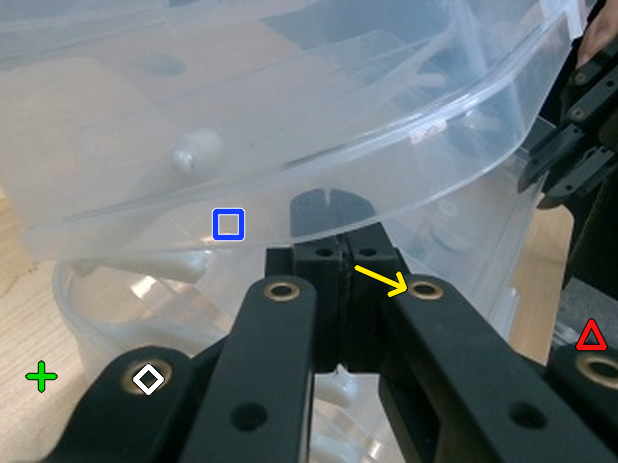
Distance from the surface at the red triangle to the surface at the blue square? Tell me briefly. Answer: About 1433 millimetres apart.
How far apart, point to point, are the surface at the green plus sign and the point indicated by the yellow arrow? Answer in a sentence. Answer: That's roughly 250 millimetres.
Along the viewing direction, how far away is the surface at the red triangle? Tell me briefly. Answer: Close to 1226 millimetres.
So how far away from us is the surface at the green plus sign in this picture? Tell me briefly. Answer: 239 millimetres or so.
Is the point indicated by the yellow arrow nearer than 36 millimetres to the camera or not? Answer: no
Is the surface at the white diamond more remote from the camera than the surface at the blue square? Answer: no
